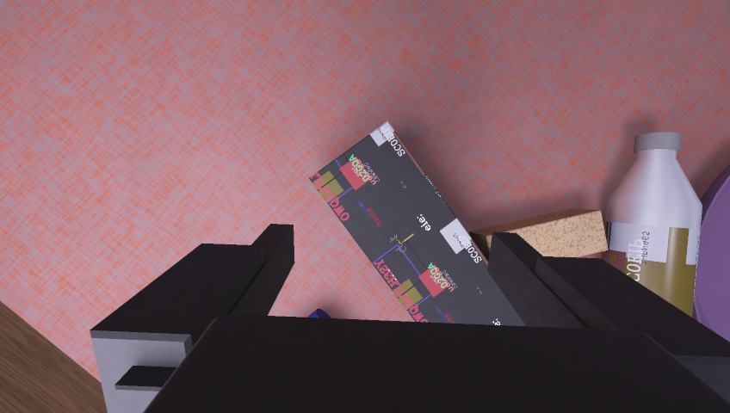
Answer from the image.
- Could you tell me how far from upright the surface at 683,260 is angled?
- About 90 degrees.
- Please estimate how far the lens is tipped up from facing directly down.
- About 5 degrees.
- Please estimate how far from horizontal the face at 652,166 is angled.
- About 53 degrees.
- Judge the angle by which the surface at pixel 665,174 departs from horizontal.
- About 34 degrees.
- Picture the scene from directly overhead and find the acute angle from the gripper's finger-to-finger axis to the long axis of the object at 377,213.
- About 52 degrees.
